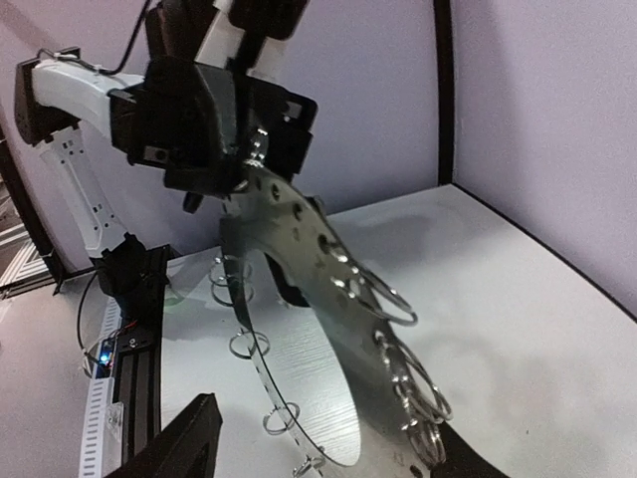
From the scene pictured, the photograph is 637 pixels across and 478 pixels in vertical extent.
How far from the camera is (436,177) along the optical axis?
2.803 ft

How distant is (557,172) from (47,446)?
0.95 meters

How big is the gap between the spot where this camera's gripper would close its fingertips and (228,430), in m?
0.33

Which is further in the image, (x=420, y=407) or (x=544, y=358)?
(x=544, y=358)

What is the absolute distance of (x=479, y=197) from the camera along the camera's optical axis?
2.507 ft

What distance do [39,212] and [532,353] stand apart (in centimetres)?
95.8

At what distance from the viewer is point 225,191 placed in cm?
11.7

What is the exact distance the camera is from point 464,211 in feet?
2.28

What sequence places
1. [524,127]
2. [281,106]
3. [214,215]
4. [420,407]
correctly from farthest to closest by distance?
[214,215] > [524,127] > [281,106] > [420,407]

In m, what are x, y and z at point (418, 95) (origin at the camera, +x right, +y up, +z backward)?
(0.259, 0.343, -0.734)

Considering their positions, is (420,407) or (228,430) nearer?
(420,407)

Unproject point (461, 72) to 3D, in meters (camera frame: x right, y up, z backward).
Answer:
(0.356, 0.392, -0.681)

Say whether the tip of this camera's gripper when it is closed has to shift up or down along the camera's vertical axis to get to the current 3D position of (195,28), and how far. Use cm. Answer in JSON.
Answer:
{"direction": "up", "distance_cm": 20.0}

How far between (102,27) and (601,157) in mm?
900

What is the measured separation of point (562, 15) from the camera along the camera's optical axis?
36.6cm

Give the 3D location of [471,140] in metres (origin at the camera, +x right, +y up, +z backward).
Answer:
(0.388, 0.236, -0.733)

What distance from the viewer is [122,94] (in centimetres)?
25.8

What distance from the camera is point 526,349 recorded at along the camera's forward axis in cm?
38.4

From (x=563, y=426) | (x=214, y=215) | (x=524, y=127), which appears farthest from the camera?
(x=214, y=215)

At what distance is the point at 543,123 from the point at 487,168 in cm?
21.2

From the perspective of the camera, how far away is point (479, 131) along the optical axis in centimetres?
69.5

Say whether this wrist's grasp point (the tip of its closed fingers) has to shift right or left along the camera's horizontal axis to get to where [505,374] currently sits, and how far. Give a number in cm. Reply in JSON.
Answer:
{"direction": "right", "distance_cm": 24.7}

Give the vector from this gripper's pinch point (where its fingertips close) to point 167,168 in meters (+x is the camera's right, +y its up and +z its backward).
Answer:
(-0.075, 0.089, -0.073)

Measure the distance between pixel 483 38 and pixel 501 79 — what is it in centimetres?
9.9

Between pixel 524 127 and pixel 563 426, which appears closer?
pixel 563 426

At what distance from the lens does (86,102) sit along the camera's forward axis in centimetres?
28.5

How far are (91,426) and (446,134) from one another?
0.94 metres
